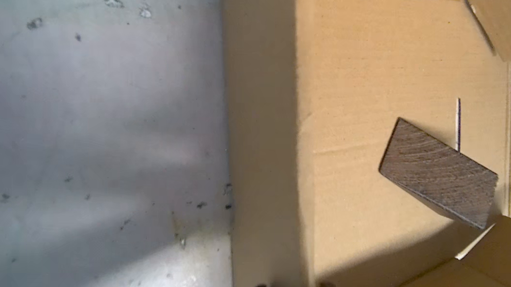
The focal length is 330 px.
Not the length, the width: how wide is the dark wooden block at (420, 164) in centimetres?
3.1 centimetres

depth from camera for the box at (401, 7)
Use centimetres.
15.8 centimetres

